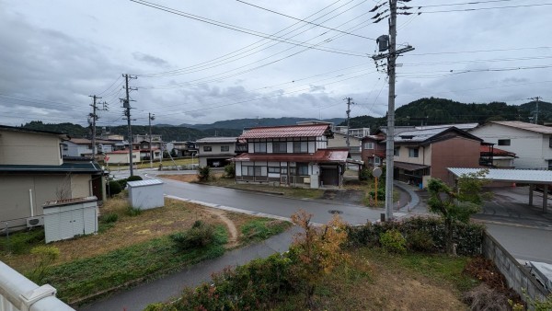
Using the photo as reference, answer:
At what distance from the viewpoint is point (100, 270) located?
9.92 m

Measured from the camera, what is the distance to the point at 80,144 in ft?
190

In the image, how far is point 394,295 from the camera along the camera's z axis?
28.3ft

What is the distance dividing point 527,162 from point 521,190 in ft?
29.0

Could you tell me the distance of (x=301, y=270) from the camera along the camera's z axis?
7.30 m

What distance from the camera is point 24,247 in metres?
12.4

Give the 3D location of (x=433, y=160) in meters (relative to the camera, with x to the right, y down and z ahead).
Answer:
(17.23, 0.55, 27.44)

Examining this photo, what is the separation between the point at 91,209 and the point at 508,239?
75.5 feet

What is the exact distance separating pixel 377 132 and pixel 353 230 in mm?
34420

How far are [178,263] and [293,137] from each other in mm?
20946

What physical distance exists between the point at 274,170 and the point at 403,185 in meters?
15.5

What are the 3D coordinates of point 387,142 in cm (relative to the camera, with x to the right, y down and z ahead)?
(594, -71, 1335)

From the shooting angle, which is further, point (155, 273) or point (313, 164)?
point (313, 164)

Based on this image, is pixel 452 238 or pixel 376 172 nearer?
pixel 452 238

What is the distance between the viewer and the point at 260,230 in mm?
14352

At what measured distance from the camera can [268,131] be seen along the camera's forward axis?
32.9 meters

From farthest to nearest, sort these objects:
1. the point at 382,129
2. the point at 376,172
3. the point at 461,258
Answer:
the point at 382,129
the point at 376,172
the point at 461,258

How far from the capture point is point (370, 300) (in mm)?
8336

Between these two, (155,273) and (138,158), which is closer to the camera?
(155,273)

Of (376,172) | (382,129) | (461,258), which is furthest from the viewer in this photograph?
(382,129)

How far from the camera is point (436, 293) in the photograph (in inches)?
346

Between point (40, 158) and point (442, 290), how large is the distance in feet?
82.8

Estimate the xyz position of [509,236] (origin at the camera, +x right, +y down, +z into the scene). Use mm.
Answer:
(12886, 4499, 13883)
